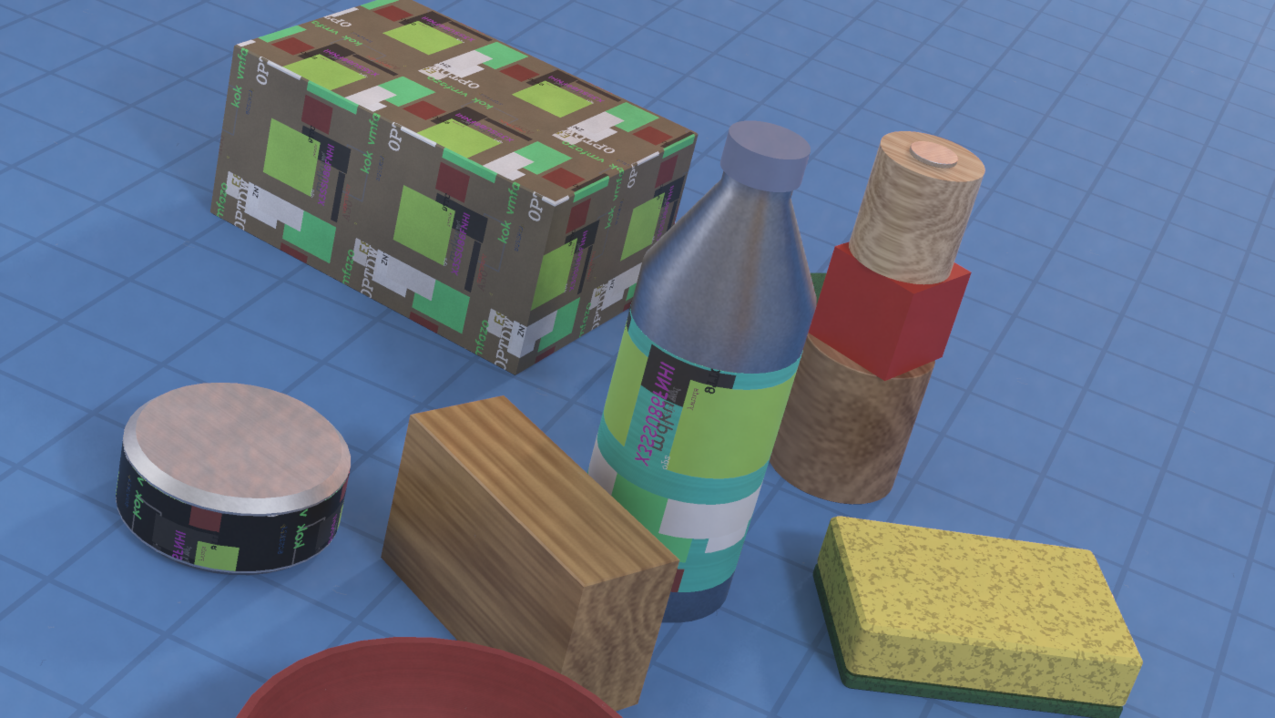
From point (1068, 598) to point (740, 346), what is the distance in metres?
0.19

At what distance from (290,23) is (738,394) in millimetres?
560

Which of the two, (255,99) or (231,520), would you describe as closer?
(231,520)

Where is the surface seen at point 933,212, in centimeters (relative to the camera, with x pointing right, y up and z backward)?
(12.0, 5.9, -87.3)

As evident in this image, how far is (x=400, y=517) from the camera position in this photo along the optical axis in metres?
0.81

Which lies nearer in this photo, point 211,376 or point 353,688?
point 353,688

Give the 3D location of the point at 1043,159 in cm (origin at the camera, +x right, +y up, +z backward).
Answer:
(24.9, 12.2, -132.9)

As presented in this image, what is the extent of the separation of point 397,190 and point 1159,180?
574mm

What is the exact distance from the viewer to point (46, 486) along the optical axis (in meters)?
0.82

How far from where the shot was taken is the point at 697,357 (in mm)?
776

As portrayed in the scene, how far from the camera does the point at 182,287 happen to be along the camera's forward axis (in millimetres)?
967

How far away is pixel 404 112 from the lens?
96.6 centimetres

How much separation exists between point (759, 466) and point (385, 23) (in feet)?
1.16

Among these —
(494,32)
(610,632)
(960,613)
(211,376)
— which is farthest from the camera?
(494,32)

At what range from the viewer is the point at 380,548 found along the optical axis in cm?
83.3

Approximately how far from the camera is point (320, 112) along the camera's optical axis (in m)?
0.97

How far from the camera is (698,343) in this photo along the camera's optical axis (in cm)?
77.3
